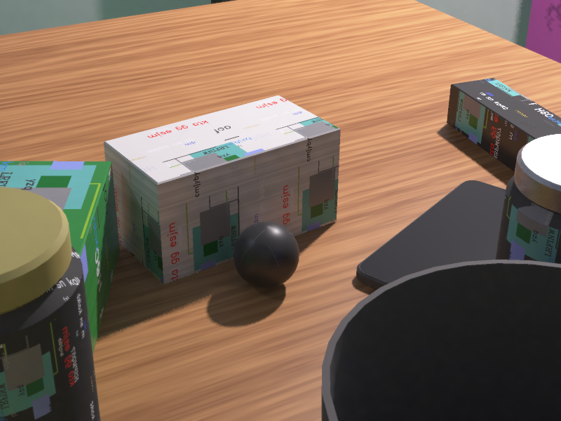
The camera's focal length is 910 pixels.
**From where this photo was taken, how far away is the box seen at x=221, y=182? Tell me briefly.**
Close to 54.1 cm.

**What's the range from the camera to the ball seen at x=266, y=255? Tell me briefly.**
Estimated at 52.2 cm.

**How far does the spot at pixel x=315, y=372 lie from the point of view of this shot? Answer in a sentence.**
The spot at pixel x=315, y=372 sits about 47.9 cm away.

**Compute the norm of the vector from the box seen at x=221, y=182 to the ball seen at x=266, y=255. Answer in a sentence.**
My estimate is 5.4 cm.

**Can you tell how far the spot at pixel x=446, y=80 is from the camera? Answer in a sentence.**
The camera is 84.7 cm from the spot at pixel x=446, y=80.

**Which sits in front relative to the camera, the spot at pixel x=376, y=380 or the spot at pixel x=444, y=9? Tell me briefly.**
Going with the spot at pixel x=376, y=380.

**Is the spot at pixel x=403, y=405 located more distant from the camera compared to the spot at pixel x=57, y=391?**
Yes

